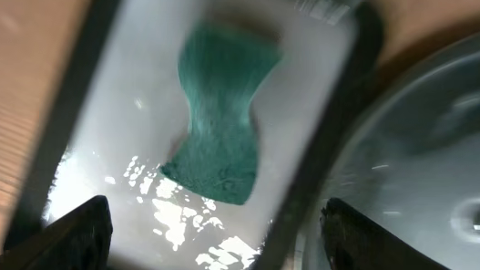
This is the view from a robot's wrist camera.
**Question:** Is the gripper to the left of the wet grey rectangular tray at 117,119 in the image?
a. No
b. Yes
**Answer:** a.

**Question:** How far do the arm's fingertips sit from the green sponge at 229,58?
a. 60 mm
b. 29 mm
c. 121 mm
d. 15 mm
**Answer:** c.

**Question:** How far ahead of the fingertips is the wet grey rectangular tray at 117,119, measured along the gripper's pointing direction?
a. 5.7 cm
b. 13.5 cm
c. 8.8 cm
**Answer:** b.

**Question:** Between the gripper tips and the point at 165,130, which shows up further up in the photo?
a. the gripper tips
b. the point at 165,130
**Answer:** b.

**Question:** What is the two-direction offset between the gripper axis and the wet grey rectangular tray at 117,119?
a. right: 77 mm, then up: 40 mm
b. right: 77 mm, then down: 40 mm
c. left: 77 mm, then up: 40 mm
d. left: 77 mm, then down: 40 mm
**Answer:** d.

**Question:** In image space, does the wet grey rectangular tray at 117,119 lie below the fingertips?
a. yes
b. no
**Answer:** b.

